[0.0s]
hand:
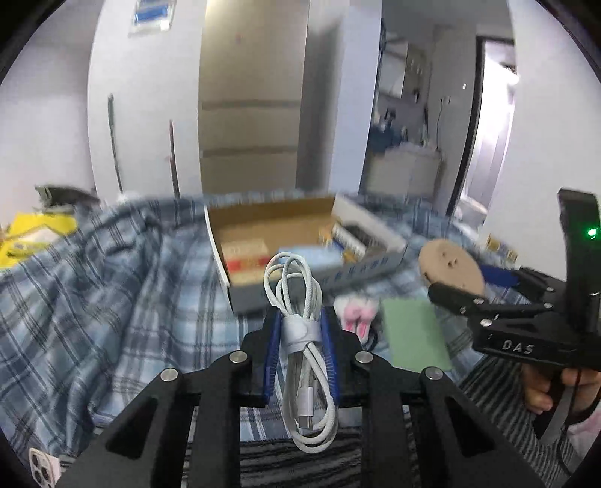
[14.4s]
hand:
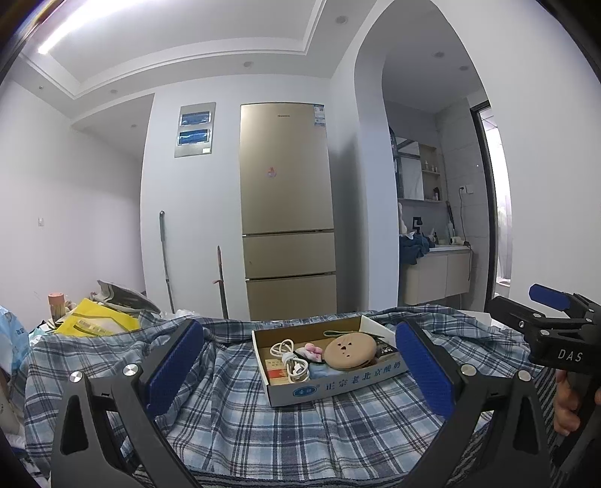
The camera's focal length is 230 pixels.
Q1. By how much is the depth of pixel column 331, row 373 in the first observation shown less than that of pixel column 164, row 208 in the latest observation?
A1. 152.6 cm

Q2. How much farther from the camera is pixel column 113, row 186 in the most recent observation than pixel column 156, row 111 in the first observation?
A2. 125.4 cm

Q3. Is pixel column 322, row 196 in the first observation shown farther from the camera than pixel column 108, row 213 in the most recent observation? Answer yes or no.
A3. no

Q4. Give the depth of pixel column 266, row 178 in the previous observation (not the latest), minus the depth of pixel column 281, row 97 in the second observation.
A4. -49.3 cm

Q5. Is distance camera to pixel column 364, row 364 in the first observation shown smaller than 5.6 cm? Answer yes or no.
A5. no

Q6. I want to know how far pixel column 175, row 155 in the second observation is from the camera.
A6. around 157.8 cm

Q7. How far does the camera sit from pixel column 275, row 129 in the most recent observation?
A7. around 121.5 cm

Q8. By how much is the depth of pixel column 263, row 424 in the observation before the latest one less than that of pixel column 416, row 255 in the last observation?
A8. 131.4 cm

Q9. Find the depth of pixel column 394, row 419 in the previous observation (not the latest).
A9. around 4.7 cm

